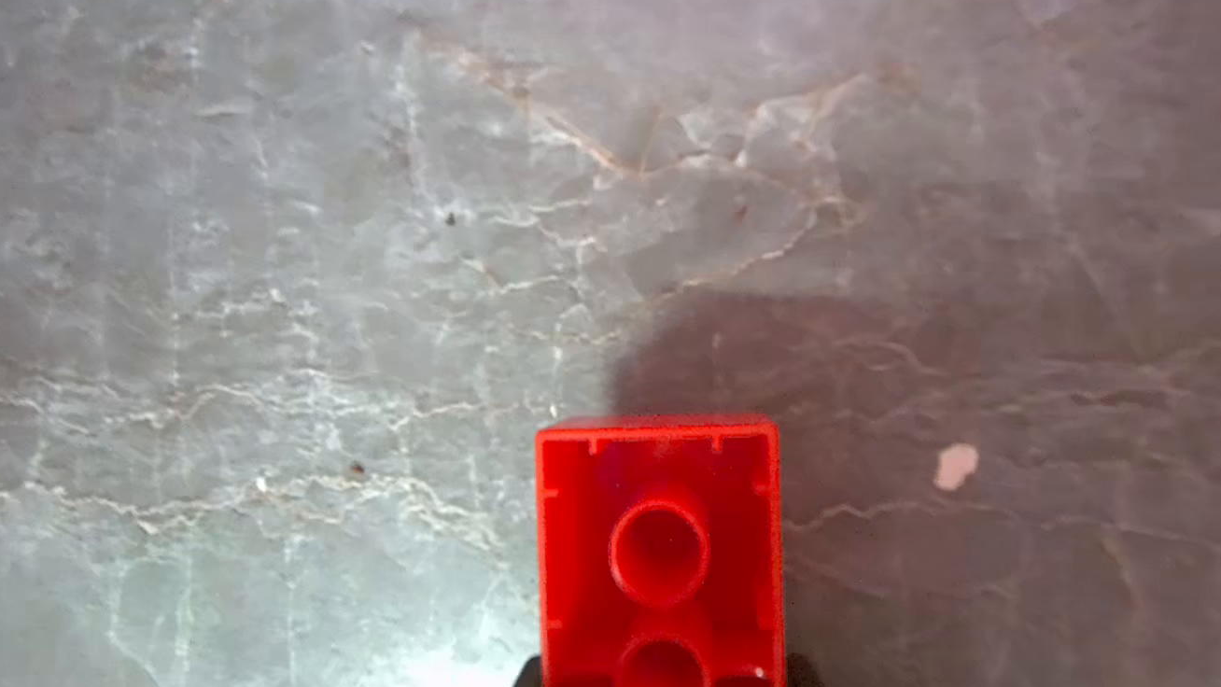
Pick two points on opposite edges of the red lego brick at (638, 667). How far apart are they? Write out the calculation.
Physical size ≈ 3.1 cm
Opposite edges: (543, 670), (783, 663)
Apparent size = √((783 - 543)² + (670 - 663)²) = 240 px
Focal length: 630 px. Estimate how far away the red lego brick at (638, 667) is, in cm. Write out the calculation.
Distance from the camera = focal length · physical size / apparent size = 630 · 3.1 / 240 = 8.1 cm
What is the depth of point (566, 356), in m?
0.109
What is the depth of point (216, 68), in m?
0.122
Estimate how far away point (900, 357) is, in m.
0.100
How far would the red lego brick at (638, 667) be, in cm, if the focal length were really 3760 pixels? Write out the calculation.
Distance from the camera = focal length · physical size / apparent size = 3760 · 3.1 / 240 = 48.6 cm
